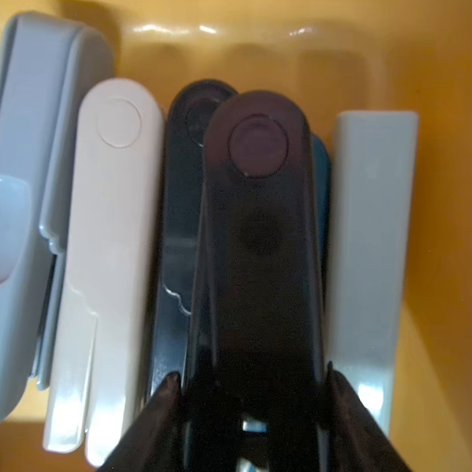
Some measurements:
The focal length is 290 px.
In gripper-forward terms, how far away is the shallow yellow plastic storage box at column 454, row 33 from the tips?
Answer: 0.046 m
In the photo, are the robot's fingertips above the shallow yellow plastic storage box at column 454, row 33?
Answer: no
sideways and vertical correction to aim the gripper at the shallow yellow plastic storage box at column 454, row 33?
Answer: 0.064 m to the right and 0.095 m up
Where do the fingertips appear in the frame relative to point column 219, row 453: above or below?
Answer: above
